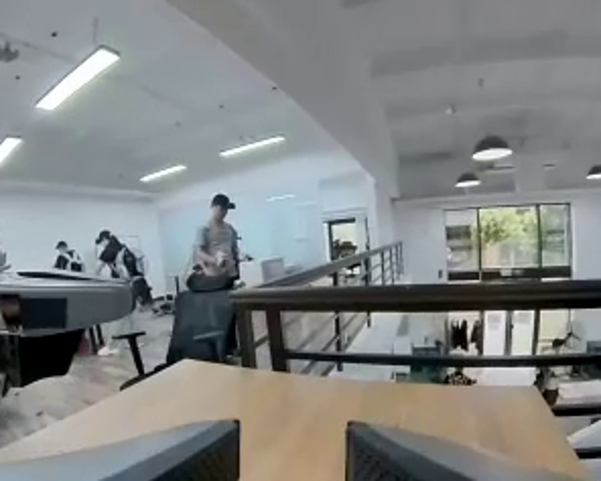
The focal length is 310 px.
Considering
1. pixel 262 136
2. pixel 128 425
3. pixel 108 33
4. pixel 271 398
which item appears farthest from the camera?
pixel 262 136

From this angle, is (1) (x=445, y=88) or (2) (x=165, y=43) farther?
(1) (x=445, y=88)

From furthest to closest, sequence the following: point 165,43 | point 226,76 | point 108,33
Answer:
point 226,76 > point 165,43 > point 108,33

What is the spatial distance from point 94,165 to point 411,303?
708.1cm

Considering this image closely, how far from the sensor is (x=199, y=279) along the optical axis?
2.204 m

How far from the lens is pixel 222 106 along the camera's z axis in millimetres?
4769

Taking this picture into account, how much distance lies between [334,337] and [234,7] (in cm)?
209.3

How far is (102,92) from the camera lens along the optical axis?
373.2 cm

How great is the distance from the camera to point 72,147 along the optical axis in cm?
495.0

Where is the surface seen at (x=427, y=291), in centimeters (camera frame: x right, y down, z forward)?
(38.4, 14.7, 88.1)

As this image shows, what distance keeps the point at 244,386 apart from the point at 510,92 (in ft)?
18.846

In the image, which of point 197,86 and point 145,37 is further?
point 197,86

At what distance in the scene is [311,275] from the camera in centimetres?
182.6

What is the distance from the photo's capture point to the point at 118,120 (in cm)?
456.8

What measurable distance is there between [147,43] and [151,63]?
0.395 m

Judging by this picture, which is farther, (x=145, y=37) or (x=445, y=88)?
(x=445, y=88)

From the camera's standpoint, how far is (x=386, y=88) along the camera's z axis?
449.4cm

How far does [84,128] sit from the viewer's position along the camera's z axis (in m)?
4.492

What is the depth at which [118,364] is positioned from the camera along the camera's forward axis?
336.3 centimetres

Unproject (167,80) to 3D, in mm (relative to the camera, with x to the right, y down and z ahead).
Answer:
(-1778, -2226, 3830)

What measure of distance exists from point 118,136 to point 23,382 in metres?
6.157

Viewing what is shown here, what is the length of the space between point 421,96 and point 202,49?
3325 millimetres

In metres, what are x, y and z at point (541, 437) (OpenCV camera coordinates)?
(0.509, 0.392, 0.466)
